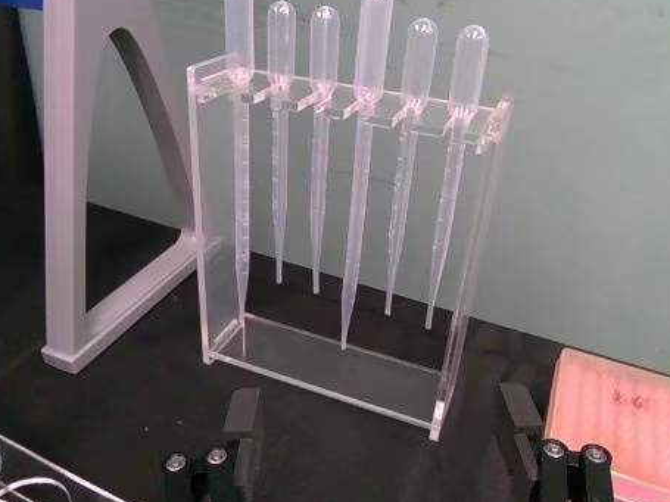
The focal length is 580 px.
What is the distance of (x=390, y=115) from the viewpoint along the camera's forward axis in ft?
0.808

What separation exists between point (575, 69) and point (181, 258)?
0.373 m

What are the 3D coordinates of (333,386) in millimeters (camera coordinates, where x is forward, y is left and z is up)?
(369, 1, -84)

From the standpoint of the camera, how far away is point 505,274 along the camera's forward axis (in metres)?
0.646

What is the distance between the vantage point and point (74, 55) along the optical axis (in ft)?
0.972

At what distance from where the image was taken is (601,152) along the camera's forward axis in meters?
0.526

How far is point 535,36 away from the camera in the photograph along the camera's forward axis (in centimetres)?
49.9

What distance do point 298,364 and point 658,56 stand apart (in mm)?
382

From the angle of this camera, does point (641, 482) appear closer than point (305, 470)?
Yes

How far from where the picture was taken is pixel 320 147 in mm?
299

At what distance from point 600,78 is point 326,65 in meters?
0.338

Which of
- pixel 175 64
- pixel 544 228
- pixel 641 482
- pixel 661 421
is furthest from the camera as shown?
pixel 175 64

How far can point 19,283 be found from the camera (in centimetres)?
45.1

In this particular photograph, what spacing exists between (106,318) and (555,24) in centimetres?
43.1

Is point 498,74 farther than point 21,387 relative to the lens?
Yes

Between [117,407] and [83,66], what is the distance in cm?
20.3

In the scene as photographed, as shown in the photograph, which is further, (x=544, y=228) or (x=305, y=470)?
(x=544, y=228)

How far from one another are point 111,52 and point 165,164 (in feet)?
1.649

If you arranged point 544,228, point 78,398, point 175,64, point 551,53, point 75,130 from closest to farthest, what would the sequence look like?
point 75,130
point 78,398
point 551,53
point 544,228
point 175,64

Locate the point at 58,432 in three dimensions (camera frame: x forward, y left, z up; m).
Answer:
(0.347, 0.163, -0.106)

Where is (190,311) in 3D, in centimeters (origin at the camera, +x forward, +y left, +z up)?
(43.5, 10.7, -4.4)

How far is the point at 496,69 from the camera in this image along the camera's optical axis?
1.748 ft

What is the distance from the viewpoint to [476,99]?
234 mm
